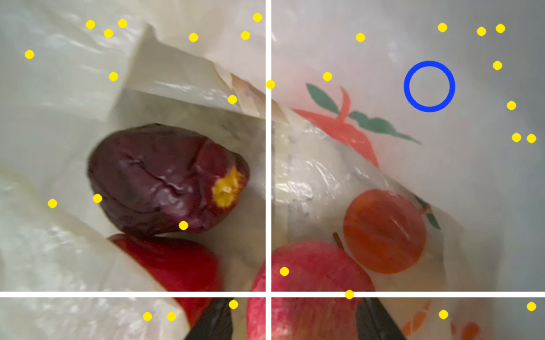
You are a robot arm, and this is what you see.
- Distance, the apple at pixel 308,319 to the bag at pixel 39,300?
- Best guess: 100 mm.
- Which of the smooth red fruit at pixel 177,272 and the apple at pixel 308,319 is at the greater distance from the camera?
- The smooth red fruit.
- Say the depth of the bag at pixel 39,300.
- Roughly 118 mm.
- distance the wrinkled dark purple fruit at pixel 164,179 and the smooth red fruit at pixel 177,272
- Looks like 42 mm.
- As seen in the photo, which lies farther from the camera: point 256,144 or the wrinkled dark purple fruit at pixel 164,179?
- Point 256,144, I'd say.
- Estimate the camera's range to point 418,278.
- Around 155 mm.
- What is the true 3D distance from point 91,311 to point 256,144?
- Around 114 mm.
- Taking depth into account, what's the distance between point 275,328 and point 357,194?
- About 86 mm apart.
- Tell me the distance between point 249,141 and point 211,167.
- Around 55 mm, point to point.
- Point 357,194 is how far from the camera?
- I'd estimate 170 mm.
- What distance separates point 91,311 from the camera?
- I'd say 121 mm.
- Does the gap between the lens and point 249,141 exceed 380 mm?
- No.
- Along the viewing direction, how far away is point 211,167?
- Roughly 144 mm from the viewpoint.
